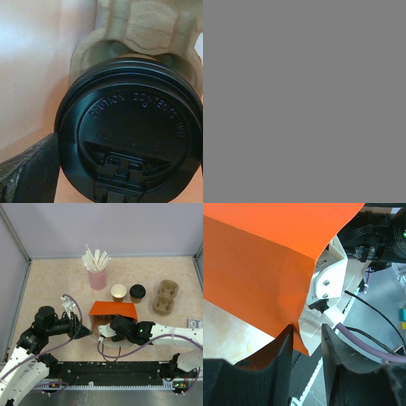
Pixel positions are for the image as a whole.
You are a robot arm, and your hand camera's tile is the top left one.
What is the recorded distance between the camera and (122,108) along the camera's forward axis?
132 mm

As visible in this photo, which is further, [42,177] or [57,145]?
[57,145]

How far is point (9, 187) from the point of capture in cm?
9.0

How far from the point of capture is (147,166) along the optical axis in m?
0.142

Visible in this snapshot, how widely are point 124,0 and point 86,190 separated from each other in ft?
0.380

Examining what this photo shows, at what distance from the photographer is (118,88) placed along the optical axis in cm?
12.7

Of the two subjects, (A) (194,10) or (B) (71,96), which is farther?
(A) (194,10)

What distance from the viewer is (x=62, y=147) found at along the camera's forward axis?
144 millimetres

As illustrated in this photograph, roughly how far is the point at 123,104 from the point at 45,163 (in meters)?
0.044

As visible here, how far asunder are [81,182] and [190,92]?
0.250ft

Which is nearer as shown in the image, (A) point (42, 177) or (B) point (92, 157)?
(A) point (42, 177)

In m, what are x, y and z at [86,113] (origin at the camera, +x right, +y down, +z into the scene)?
(-0.007, 0.006, 0.135)

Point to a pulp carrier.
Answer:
(154, 19)

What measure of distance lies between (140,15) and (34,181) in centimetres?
11.6

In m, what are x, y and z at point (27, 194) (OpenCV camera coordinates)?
(-0.027, 0.034, 0.103)

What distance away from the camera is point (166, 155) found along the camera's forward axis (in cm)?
13.8

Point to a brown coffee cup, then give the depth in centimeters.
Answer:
(129, 131), 13.6 centimeters

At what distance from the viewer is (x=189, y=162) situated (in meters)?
0.136

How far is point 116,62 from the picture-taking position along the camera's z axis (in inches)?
5.25
